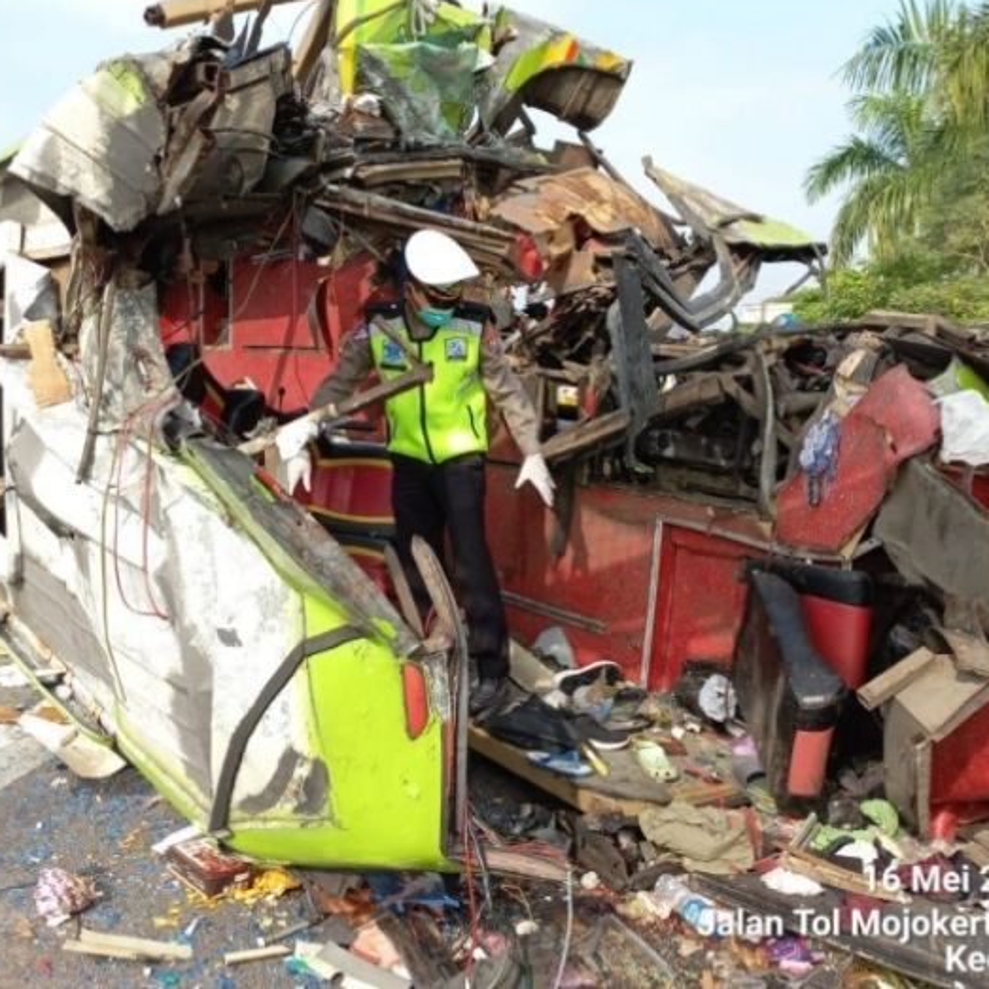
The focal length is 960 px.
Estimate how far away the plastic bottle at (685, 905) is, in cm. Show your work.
Endpoints: (656, 881), (717, 931)
Physical size ≈ 23.2 cm
Size in pixels = sqrt((717 - 656)^2 + (931 - 881)^2) = 79 px
Depth = focal length * physical size / size in pixels = 960 * 23.2 / 79 = 281.9 cm
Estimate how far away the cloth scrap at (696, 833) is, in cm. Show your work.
Endpoints: (640, 829), (755, 844)
Physical size ≈ 36.8 cm
Size in pixels = sqrt((755 - 640)^2 + (844 - 829)^2) = 116 px
Depth = focal length * physical size / size in pixels = 960 * 36.8 / 116 = 304.6 cm
